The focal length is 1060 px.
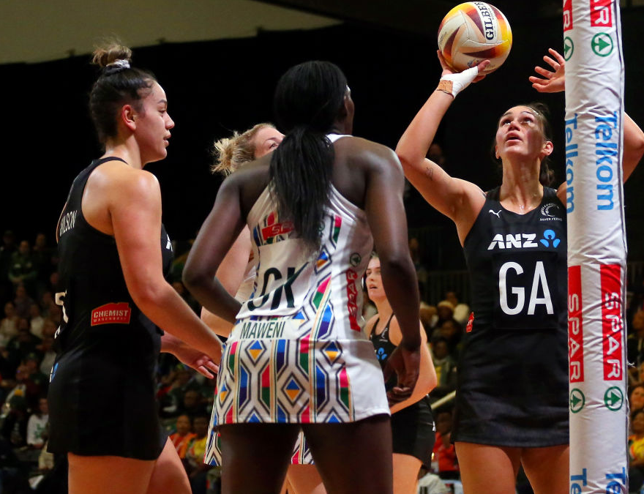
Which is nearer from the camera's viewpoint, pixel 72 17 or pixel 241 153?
pixel 241 153

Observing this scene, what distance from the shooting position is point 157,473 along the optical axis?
334 cm

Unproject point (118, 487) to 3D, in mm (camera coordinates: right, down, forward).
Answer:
(-609, 720, 3184)

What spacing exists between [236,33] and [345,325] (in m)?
16.7

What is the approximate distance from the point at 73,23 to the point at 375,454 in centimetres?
1674

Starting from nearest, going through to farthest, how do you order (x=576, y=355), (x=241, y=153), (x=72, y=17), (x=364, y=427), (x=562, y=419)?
(x=364, y=427), (x=576, y=355), (x=562, y=419), (x=241, y=153), (x=72, y=17)

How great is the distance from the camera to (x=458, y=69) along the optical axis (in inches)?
168

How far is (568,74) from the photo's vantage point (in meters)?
3.34

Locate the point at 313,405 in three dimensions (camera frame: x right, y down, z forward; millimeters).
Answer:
(-21, 399, 2673)

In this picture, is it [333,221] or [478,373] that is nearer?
[333,221]

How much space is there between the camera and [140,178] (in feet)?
10.6

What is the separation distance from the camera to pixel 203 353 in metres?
3.43

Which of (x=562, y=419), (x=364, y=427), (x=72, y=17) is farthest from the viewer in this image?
(x=72, y=17)

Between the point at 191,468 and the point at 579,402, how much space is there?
8238mm

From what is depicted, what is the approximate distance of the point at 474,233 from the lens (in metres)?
4.21

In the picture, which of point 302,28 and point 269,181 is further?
point 302,28

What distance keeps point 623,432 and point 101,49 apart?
2243mm

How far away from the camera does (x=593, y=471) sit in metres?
3.14

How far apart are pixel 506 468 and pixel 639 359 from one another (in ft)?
28.3

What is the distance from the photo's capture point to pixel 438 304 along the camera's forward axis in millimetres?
14334

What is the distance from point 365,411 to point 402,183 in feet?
1.99

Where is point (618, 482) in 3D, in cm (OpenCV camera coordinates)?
(88, 70, 313)

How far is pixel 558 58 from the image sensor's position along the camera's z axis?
432 cm
